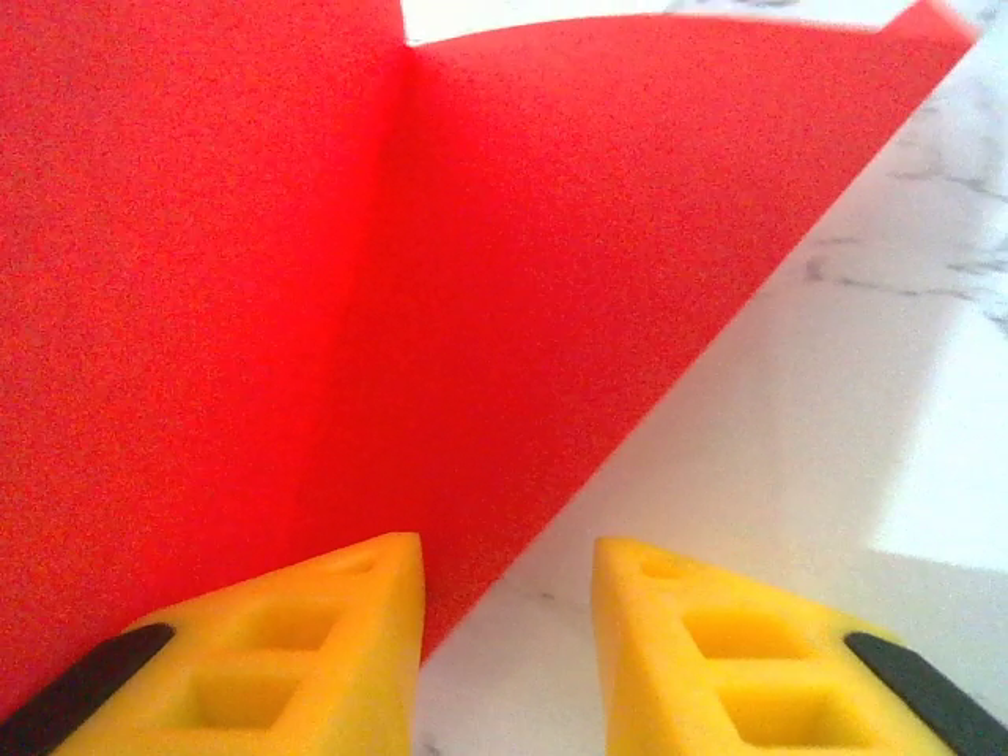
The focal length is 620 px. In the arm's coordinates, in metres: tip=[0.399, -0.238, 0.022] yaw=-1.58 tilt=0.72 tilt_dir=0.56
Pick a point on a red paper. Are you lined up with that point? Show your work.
Red paper: at (340, 284)
Spot straight below the gripper: (508, 567)
Offset right in the picture ≈ -0.029 m
Offset up in the picture ≈ 0.046 m
Picture right, in the arm's axes = (cos(yaw), sin(yaw)) = (cos(-1.58), sin(-1.58)) = (-0.009, -1.000)
Picture up, in the arm's axes = (-sin(yaw), cos(yaw)) = (1.000, -0.009)
Move = offset right * picture right + offset up * picture up = -0.029 * (-0.009, -1.000) + 0.046 * (1.000, -0.009) = (0.046, 0.029) m
Goal = tip + move = (0.399, -0.238) + (0.046, 0.029) = (0.445, -0.209) m
Length of the move = sqrt(0.046^2 + 0.029^2) = 0.054 m
Lined up (within 0.02 m)? 0.054 >= 0.02, so no
